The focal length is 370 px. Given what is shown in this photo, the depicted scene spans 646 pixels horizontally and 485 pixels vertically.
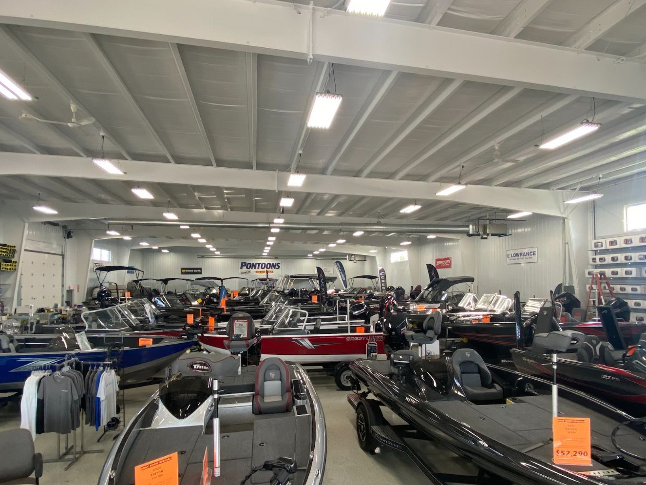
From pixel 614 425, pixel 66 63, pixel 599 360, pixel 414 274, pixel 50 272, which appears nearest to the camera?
pixel 614 425

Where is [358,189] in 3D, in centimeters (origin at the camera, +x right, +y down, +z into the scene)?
(97, -132, 987)

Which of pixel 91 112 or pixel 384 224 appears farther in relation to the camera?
pixel 384 224

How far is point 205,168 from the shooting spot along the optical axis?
8.89m

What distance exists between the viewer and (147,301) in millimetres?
10037

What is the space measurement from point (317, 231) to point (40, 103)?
45.6 ft

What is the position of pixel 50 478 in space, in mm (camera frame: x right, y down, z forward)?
(-2645, 2315, 3487)

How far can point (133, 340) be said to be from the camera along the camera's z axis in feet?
21.2

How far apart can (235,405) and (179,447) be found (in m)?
0.71

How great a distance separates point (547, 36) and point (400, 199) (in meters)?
8.43

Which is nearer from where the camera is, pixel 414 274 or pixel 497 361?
pixel 497 361

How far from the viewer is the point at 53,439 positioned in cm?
447

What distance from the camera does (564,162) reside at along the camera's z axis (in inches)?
345

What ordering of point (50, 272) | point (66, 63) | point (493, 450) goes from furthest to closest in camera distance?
point (50, 272)
point (66, 63)
point (493, 450)

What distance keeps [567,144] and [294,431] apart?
7978mm

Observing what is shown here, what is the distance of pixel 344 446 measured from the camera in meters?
4.11

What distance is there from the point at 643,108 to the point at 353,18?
5329 mm

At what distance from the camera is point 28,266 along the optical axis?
13.1 meters

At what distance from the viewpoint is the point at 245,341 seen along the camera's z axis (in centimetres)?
653

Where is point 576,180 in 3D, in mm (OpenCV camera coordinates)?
(7092, -1678, 10271)

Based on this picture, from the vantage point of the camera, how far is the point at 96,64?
4.98 metres

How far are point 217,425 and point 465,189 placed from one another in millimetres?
9784

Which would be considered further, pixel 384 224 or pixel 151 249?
pixel 151 249
